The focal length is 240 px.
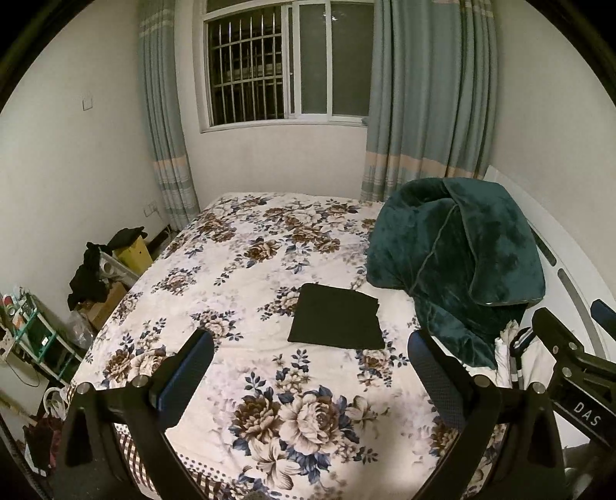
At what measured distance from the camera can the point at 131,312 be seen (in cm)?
85.5

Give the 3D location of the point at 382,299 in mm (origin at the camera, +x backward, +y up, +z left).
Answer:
(-996, -183, -322)

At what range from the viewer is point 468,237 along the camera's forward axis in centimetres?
88.5

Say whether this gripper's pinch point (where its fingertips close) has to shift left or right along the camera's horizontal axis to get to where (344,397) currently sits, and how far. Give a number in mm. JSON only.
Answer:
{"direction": "right", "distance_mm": 114}

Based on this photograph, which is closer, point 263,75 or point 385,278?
point 385,278

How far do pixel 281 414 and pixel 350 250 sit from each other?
891 mm

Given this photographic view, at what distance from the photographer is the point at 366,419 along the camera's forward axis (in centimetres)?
59.6

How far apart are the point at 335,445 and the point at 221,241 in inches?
46.72

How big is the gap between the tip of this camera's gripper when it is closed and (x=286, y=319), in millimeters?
811

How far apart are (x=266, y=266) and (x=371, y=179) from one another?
110.6 cm

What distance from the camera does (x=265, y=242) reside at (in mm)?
1303

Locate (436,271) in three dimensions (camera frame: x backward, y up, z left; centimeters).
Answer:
(-91.2, -5.7, -55.1)

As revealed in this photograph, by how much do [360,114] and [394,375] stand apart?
1824 mm

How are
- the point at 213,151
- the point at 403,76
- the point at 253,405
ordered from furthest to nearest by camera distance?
the point at 213,151 > the point at 403,76 > the point at 253,405

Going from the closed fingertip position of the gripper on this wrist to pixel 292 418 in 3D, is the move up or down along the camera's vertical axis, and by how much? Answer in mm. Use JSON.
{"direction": "down", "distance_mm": 458}

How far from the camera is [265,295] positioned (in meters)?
1.00

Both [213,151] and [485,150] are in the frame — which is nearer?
[485,150]

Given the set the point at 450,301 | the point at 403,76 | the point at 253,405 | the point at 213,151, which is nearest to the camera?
the point at 253,405

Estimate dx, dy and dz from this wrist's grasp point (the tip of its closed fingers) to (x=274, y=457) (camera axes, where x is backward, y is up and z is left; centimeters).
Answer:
(-35.4, -53.7, 10.1)

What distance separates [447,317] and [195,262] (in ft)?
4.13

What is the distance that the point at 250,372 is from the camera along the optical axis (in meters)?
0.71

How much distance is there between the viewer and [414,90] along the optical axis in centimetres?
122.9

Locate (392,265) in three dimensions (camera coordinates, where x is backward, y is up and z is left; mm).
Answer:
(-1009, -29, -373)

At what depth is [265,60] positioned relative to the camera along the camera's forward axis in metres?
1.46

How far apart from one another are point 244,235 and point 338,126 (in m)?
1.11

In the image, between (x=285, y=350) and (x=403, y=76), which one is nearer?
(x=285, y=350)

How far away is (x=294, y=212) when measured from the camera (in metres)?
1.56
